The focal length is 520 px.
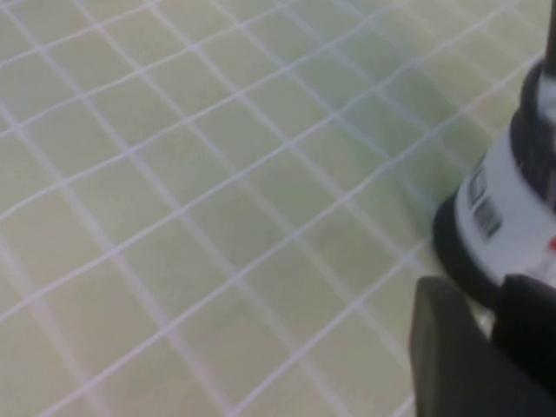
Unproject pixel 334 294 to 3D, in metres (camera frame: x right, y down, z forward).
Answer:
(0.033, 0.041, 0.269)

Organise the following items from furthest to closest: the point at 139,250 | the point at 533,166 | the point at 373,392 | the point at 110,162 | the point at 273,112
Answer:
1. the point at 273,112
2. the point at 110,162
3. the point at 139,250
4. the point at 373,392
5. the point at 533,166

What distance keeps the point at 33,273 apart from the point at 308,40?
0.237 metres

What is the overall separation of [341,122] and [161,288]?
157 mm

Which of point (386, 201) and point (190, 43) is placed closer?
point (386, 201)

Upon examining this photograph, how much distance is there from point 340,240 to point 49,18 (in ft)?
0.807

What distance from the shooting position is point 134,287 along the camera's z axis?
257 mm

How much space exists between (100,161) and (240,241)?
0.092 meters

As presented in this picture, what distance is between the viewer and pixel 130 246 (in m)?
0.269

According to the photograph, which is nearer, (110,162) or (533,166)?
(533,166)

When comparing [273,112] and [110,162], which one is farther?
[273,112]

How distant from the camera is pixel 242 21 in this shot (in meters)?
0.375

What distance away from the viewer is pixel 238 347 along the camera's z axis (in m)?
0.248

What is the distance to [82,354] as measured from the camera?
236 millimetres

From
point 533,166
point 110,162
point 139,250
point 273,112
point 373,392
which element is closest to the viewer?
point 533,166

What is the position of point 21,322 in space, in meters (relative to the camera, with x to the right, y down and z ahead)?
(-0.113, 0.049, 0.240)

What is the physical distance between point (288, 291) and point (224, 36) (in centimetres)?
19.4

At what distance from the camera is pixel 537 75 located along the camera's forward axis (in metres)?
0.218

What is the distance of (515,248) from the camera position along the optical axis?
24.4 cm

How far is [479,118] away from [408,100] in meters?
0.047

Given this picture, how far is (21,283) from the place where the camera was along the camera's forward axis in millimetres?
250

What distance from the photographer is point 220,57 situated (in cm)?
35.3

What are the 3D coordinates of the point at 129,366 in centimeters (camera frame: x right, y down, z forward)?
(-6.3, 6.8, 23.6)
